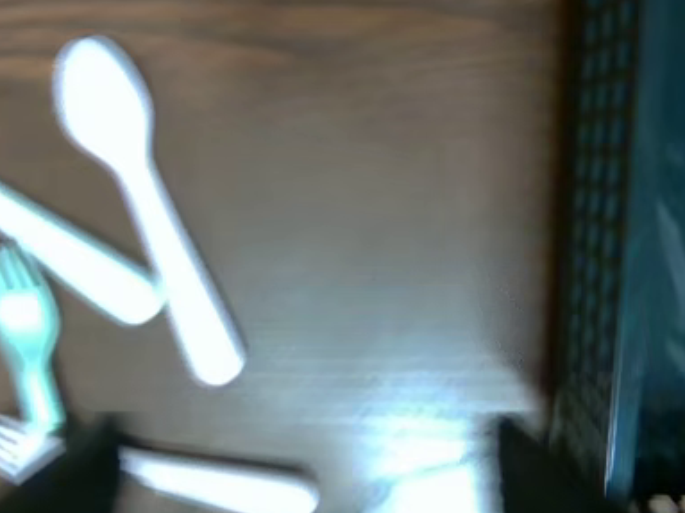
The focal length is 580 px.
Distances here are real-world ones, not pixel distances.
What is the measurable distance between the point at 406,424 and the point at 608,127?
0.152 m

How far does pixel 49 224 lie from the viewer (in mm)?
248

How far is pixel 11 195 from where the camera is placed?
0.249 m

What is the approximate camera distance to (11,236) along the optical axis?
0.821ft

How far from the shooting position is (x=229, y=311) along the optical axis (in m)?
0.260

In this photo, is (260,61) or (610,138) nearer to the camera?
(610,138)

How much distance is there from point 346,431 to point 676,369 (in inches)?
5.75

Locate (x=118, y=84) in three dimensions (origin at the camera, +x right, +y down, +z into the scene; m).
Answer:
(-0.094, -0.072, 0.234)

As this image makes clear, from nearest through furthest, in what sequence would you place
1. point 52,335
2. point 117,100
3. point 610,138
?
1. point 610,138
2. point 117,100
3. point 52,335

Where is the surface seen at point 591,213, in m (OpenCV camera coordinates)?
(0.090, -0.016, 0.218)

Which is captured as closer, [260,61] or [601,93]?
[601,93]

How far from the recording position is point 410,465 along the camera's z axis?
0.275 metres

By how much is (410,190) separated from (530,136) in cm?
5.4

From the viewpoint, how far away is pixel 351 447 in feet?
0.897

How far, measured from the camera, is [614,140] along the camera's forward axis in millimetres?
192

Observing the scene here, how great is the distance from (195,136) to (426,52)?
103mm

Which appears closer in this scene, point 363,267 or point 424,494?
point 363,267

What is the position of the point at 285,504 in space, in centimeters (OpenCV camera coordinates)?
(-2.7, 11.7, 27.5)

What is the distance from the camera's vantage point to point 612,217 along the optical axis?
0.195 metres

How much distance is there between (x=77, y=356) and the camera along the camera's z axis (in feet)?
0.866

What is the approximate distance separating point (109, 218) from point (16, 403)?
10.3 cm

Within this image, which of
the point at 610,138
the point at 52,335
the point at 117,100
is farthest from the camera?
the point at 52,335

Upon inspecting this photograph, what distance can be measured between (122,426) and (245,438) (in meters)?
0.059
